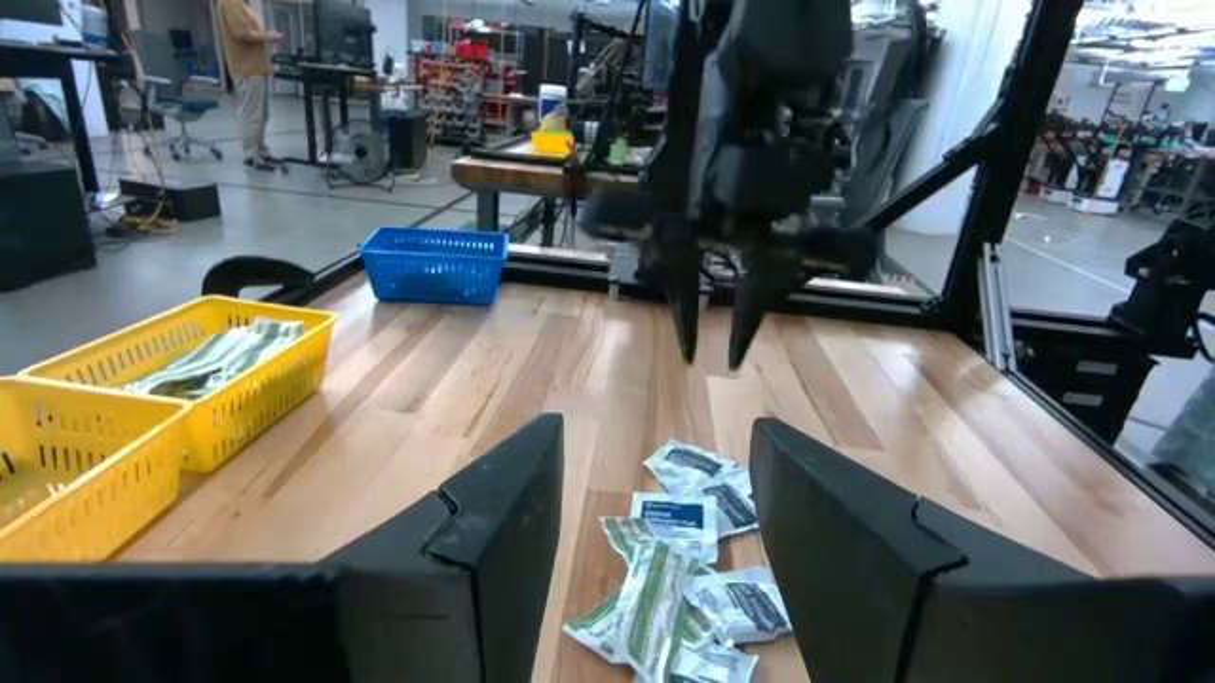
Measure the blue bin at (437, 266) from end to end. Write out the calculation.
Real size ≈ 14.3 cm
Edge pixels: (364, 262), (501, 268)
Size in the image = √((501 − 364)² + (268 − 262)²) = 137 px
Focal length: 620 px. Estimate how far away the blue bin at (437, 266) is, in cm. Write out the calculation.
Distance = focal length × real size ÷ size in the image = 620 × 14.3 ÷ 137 = 64.7 cm
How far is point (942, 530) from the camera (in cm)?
6.6
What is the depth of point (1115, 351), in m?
0.722
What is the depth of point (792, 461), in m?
0.088
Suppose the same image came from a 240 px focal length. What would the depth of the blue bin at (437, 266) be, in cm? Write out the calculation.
Distance = focal length × real size ÷ size in the image = 240 × 14.3 ÷ 137 = 25.1 cm
